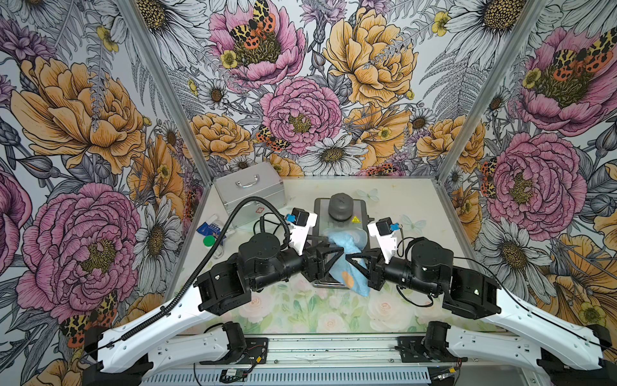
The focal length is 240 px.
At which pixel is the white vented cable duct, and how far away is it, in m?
(208, 377), 0.714 m
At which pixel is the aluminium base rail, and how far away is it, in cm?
(314, 351), 76.9 cm
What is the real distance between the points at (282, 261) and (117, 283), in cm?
54.7
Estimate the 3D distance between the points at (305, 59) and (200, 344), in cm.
90.9
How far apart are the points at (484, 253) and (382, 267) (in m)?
0.706
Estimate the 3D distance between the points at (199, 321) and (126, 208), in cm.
50.0
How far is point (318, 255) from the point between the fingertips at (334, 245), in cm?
9.2
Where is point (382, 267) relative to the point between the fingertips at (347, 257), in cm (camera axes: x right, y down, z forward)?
6.2, 0.0, -9.0
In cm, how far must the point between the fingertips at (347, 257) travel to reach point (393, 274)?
12.3
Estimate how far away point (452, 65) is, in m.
0.870
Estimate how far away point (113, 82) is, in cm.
68.5
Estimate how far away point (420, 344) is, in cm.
76.1
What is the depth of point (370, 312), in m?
0.832
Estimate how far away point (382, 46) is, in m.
0.821
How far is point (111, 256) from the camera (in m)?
0.675
